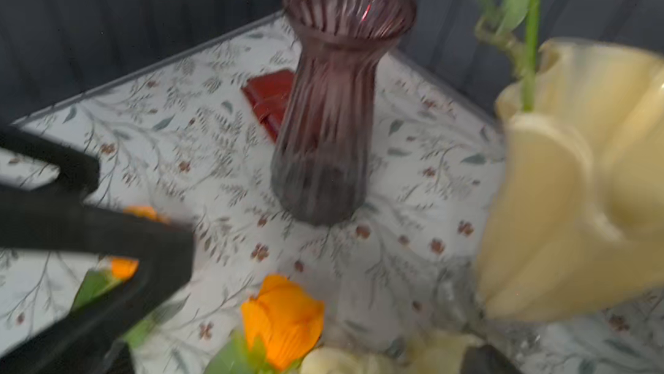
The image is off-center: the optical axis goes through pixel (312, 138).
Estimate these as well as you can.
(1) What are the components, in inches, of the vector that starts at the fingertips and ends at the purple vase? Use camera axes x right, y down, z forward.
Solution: (1.5, -5.5, 8.9)
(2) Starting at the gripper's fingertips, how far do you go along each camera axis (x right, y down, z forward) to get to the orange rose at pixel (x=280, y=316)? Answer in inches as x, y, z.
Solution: (-0.6, 3.0, 8.2)
